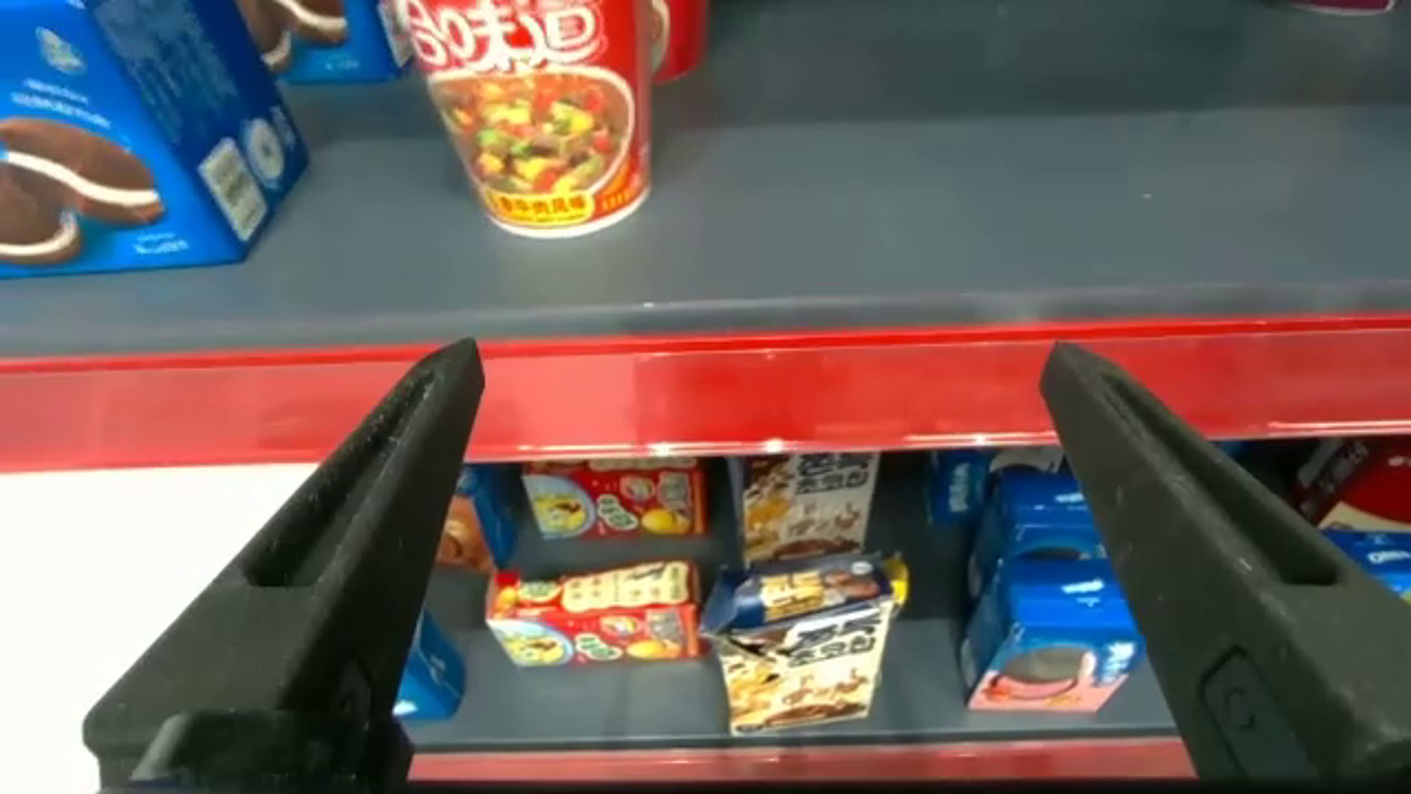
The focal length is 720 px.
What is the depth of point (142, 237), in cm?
23.7
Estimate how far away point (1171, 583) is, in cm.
9.0
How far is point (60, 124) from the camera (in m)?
0.21
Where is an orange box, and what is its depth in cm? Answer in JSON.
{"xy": [609, 616], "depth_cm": 49.4}
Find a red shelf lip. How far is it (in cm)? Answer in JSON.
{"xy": [1262, 376], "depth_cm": 21.7}
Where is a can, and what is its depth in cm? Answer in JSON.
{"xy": [536, 65], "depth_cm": 20.4}
